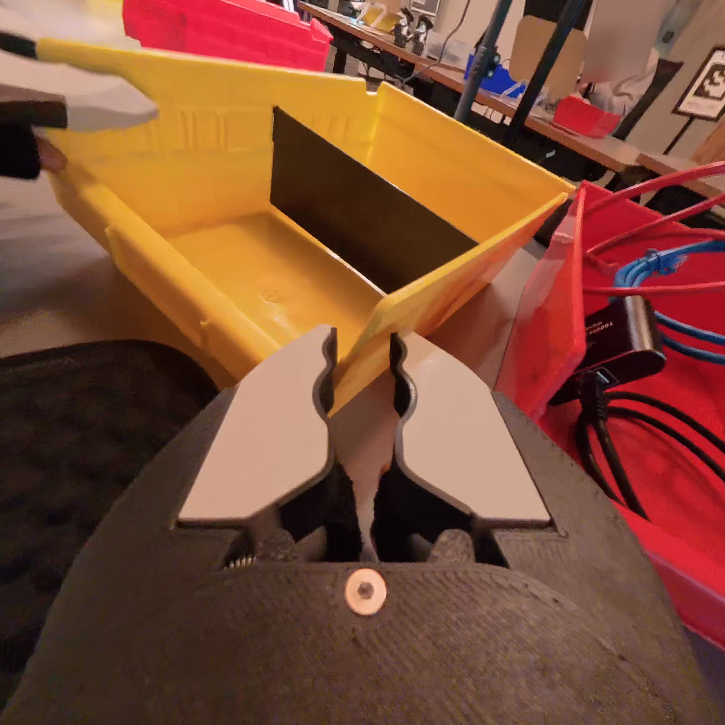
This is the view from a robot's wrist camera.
Of pixel <311, 195> and pixel <282, 445>, which one is farther from the camera? Tell me briefly. I think pixel <311, 195>.
Does the gap between the lens and pixel <40, 52> exceed 10 cm? yes
How far does pixel <578, 267> lie from the point of view of this shot? Tell me briefly. It's roughly 16.7 cm from the lens.
